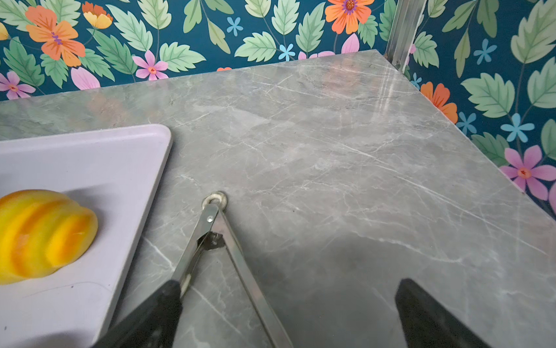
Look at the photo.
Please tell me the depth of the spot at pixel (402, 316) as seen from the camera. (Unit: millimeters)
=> 94 mm
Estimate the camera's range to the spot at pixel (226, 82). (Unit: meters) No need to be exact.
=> 0.37 m
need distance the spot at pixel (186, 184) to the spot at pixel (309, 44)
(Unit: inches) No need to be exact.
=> 12 in
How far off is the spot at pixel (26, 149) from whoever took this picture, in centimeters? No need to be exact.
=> 29 cm
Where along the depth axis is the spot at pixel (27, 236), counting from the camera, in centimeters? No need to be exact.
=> 17 cm
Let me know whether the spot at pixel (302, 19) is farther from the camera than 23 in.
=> no
